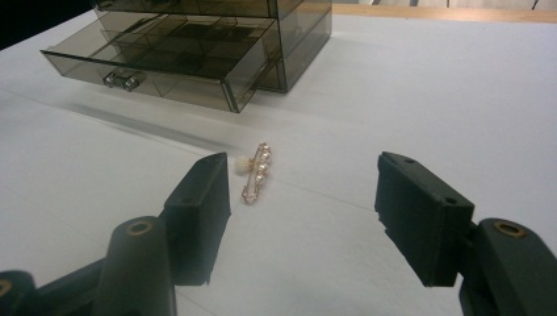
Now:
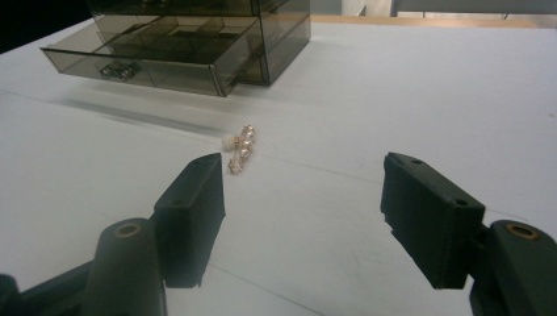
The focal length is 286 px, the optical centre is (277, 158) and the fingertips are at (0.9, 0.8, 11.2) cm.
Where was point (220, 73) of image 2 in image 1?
[232, 86]
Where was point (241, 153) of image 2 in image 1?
[256, 180]
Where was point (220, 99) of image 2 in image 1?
[232, 113]
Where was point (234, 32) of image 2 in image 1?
[250, 26]
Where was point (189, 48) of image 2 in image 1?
[199, 50]
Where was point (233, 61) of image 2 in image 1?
[247, 68]
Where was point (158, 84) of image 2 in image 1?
[165, 94]
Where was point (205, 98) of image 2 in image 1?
[217, 111]
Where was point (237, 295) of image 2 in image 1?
out of view
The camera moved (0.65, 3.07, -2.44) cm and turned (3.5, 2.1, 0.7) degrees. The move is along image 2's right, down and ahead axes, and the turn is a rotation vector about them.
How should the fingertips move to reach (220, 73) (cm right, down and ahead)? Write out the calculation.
Same point in image 1: (232, 86)
Lens distortion: small
Corrected for the turn = (232, 86) rotated by (-3.5, -2.1, -0.7) degrees = (221, 105)
Disparity in y = 105 - 73 = 32 px
Pixels from centre = 105 - 158 = -53 px
Depth = (focal length × move down - pixels from centre × move ahead) / disparity = (286 × 3.07 - (-53) × (-2.44)) / 32 = (878.02 - 129.32) / 32 = 748.7 / 32 = 23.4 cm
Right of the camera = (x - centre x) × depth / focal length = (220 - 277) × 23.4 / 286 = -4.7 cm
Down from the camera = (y - centre y) × depth / focal length = (73 - 158) × 23.4 / 286 = -7.0 cm
Offset = (right, down, depth) - fingertips = (-4.7, -7.0, 23.4) - (0.9, 0.8, 11.2) = (-5.6, -7.8, 12.2) cm
Is that point where the fingertips would close? no
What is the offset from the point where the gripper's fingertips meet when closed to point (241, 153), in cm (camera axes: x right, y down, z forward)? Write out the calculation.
Same point in image 1: (256, 180)
Lens distortion: small
Corrected for the turn = (256, 180) rotated by (-3.5, -2.1, -0.7) degrees = (246, 198)
Disparity in y = 198 - 153 = 45 px
Pixels from centre = 198 - 158 = 40 px
Depth = (focal length × move down - pixels from centre × move ahead) / disparity = (286 × 3.07 - 40 × (-2.44)) / 45 = (878.02 - (-97.6)) / 45 = 975.62 / 45 = 21.7 cm
Right of the camera = (x - centre x) × depth / focal length = (241 - 277) × 21.7 / 286 = -2.7 cm
Down from the camera = (y - centre y) × depth / focal length = (153 - 158) × 21.7 / 286 = -0.4 cm
Offset = (right, down, depth) - fingertips = (-2.7, -0.4, 21.7) - (0.9, 0.8, 11.2) = (-3.6, -1.2, 10.5) cm
Is that point where the fingertips would close? no
